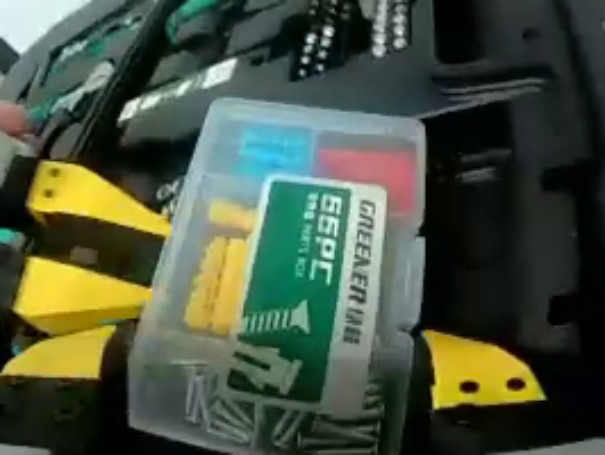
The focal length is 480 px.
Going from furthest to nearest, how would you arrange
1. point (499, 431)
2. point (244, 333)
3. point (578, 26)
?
point (578, 26)
point (244, 333)
point (499, 431)

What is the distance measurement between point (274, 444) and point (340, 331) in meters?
0.033

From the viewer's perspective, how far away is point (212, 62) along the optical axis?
264 mm

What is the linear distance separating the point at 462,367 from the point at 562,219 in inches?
1.85

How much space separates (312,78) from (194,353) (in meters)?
0.132

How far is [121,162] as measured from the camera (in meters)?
0.273

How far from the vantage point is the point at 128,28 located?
1.303 feet

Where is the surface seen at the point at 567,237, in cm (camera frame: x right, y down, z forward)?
(6.6, 0.6, 10.9)

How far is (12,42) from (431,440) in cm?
118.4

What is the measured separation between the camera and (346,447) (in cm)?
10.8

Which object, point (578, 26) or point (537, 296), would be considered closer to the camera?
point (537, 296)

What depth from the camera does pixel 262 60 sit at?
23.8 cm

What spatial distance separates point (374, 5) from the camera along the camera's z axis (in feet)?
0.678

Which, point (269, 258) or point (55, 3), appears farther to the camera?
point (55, 3)

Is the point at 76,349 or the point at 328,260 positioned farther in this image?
the point at 328,260

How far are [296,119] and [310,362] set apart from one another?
0.075 m

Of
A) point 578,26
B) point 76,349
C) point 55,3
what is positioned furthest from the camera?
point 55,3

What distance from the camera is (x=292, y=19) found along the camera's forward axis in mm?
236

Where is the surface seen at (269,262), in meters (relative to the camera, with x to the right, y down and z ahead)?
(-0.009, 0.010, 0.129)

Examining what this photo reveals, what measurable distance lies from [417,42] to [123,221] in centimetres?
12.9

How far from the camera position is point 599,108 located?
14.1cm

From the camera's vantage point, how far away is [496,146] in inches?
5.66

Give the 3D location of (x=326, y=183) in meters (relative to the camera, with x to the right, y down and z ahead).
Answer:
(0.007, -0.013, 0.138)
